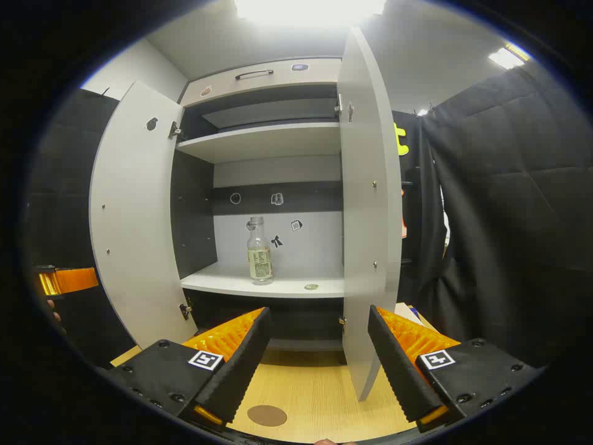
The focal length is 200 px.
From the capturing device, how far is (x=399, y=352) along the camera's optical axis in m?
0.069

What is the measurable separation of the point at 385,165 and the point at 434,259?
107.2cm

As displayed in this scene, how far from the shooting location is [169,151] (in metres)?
0.440

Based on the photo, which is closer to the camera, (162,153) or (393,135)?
(393,135)

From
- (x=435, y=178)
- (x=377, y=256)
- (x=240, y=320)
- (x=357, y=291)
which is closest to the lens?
(x=240, y=320)

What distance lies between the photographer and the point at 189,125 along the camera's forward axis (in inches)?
19.16

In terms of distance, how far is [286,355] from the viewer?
1.695 ft

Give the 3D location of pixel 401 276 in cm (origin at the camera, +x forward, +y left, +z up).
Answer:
(93.3, -57.0, -34.0)

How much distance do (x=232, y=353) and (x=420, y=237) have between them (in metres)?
1.110

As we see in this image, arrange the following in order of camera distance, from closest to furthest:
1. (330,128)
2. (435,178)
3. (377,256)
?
(377,256) < (330,128) < (435,178)

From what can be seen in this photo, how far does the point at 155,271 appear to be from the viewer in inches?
15.52

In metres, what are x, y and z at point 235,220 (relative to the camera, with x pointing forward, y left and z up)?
(0.703, 0.228, 0.010)

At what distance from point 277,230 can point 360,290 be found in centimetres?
47.0

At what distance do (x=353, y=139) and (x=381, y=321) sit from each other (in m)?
0.283

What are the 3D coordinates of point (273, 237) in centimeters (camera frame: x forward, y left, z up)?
(70.0, 8.2, -5.9)

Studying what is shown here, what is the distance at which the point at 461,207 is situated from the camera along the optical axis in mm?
724

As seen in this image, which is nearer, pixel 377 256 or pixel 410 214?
pixel 377 256

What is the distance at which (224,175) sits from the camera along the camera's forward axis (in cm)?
69.3

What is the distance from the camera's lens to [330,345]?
0.443m

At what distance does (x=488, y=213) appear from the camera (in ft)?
1.759

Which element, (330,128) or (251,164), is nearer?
(330,128)

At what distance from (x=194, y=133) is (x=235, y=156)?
0.567ft

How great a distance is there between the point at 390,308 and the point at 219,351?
0.159 meters
